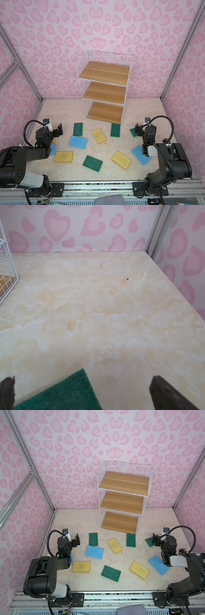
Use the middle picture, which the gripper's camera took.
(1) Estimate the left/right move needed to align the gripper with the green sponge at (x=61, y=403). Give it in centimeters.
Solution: That's 2.0cm left.
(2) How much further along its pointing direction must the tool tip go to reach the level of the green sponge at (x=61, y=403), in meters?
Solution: 0.022m more.
